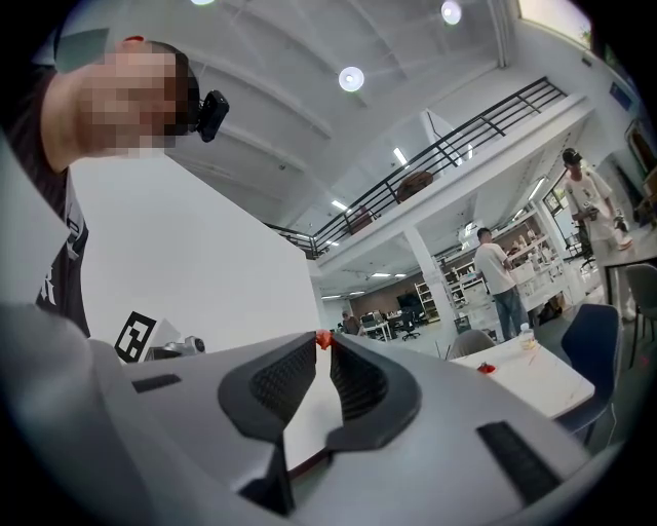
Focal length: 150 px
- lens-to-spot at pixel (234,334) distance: 0.84m.
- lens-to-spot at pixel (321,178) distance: 4.72m.
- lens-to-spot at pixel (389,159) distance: 4.57m.
